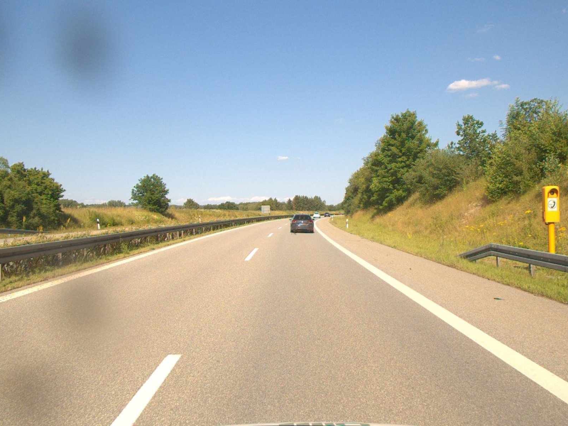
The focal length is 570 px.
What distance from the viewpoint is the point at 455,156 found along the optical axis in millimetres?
46737

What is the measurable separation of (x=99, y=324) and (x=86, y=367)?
7.12ft

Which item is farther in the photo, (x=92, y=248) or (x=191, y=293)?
(x=92, y=248)

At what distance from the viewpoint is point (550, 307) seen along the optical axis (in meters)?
9.47

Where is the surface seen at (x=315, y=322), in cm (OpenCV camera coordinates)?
(45, 146, 800)

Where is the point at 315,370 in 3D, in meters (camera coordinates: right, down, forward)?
(0.31, 1.50, 5.73)

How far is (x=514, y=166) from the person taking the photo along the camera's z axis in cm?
3047

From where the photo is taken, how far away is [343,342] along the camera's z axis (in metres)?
6.81

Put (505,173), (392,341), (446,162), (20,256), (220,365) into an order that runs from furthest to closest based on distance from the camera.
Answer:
(446,162) → (505,173) → (20,256) → (392,341) → (220,365)

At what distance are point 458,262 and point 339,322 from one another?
31.3ft

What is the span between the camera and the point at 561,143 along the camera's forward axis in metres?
27.5

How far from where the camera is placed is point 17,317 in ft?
27.4

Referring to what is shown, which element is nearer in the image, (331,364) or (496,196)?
(331,364)

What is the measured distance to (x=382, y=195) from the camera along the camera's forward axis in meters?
65.9

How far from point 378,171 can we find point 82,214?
114ft

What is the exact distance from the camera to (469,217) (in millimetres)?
32864

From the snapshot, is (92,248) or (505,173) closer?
(92,248)

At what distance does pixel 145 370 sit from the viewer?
5561 millimetres

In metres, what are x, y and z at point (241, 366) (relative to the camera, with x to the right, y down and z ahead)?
(-0.42, 1.46, 5.74)

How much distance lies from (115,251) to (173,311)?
13.5 metres

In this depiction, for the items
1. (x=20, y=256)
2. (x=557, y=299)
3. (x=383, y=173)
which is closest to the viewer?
(x=557, y=299)

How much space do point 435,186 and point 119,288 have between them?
3958 centimetres

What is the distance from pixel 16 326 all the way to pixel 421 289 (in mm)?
7413
